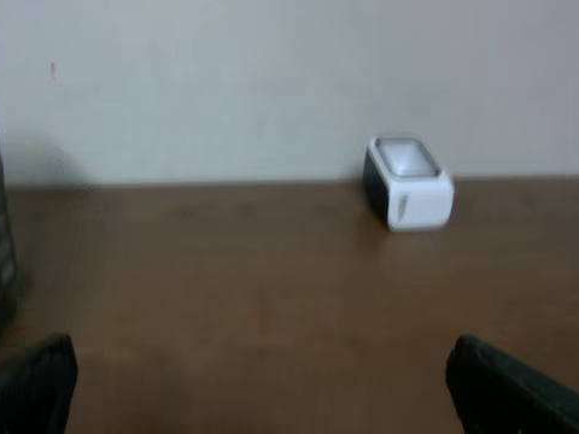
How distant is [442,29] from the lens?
556mm

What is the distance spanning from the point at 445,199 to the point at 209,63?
35.3 cm

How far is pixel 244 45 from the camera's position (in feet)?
1.69

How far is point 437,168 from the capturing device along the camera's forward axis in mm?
519

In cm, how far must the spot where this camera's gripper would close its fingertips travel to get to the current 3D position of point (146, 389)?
22.9

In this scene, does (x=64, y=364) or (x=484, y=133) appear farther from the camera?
(x=484, y=133)

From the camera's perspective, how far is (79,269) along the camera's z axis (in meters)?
0.40

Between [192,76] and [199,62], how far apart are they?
0.070 feet

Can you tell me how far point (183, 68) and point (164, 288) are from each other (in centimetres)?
30.4

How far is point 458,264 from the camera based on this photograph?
460mm

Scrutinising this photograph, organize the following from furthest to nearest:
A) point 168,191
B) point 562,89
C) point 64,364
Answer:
point 562,89, point 168,191, point 64,364

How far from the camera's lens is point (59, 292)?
364 millimetres

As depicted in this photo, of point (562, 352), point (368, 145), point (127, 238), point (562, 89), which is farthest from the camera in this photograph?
point (562, 89)

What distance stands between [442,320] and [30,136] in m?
0.57

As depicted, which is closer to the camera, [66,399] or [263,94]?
[66,399]

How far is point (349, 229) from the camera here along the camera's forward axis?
51.1 cm

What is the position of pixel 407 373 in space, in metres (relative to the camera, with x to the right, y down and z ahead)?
(0.093, 0.124, 0.318)

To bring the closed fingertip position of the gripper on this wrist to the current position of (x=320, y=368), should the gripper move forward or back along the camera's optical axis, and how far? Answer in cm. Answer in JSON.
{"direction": "forward", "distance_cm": 21.8}

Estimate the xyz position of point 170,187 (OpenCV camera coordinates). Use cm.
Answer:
(-18.2, -4.5, 58.6)

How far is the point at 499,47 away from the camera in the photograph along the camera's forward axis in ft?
1.92

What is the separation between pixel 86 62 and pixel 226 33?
188 millimetres

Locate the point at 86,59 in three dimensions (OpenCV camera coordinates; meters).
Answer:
(-0.266, -0.207, 0.491)

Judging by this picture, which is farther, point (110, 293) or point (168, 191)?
point (168, 191)

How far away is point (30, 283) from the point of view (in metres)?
0.37

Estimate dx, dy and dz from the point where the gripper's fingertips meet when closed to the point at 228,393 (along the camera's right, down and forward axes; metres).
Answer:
(-0.037, 0.096, 0.190)

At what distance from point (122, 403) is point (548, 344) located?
1.175 feet

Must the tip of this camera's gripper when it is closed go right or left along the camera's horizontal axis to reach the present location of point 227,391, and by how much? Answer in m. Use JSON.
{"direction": "left", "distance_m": 0.038}
